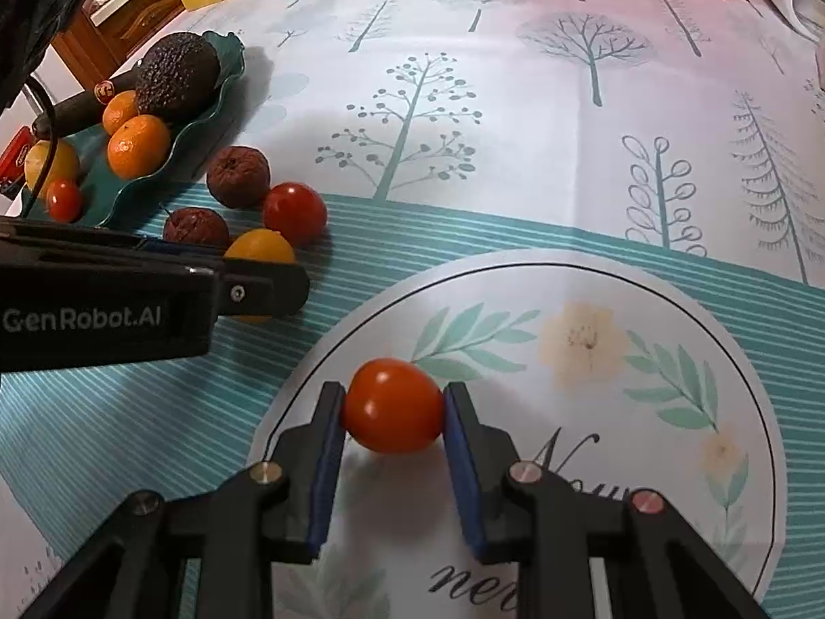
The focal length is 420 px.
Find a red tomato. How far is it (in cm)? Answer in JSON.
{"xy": [393, 411], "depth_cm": 10.7}
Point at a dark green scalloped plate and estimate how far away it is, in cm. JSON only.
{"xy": [103, 191], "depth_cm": 24.2}
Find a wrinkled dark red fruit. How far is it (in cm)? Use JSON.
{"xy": [239, 173], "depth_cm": 17.9}
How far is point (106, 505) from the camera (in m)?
0.136
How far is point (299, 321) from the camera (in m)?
0.161
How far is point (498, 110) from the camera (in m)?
0.197
